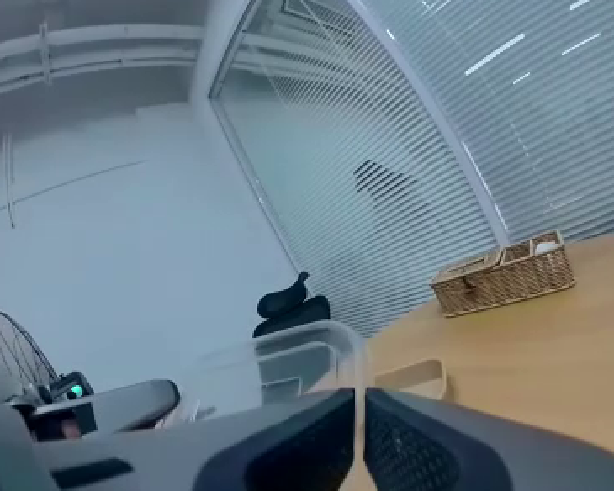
Looking through the camera, the point at <392, 290> is about 106.4 centimetres away.
In this image, the depth of the point at <300, 306> is roughly 118.1 centimetres.
Between the point at <550, 308> and the point at <296, 293>, the more distant from the lens is the point at <296, 293>.
Of the point at <305, 131> and the point at <495, 322>, the more remote from the camera is the point at <305, 131>.
The point at <357, 111> sits 91.4 centimetres from the camera.
A straight line from the point at <550, 308> to the point at <305, 131> would be 114.6 centimetres long.
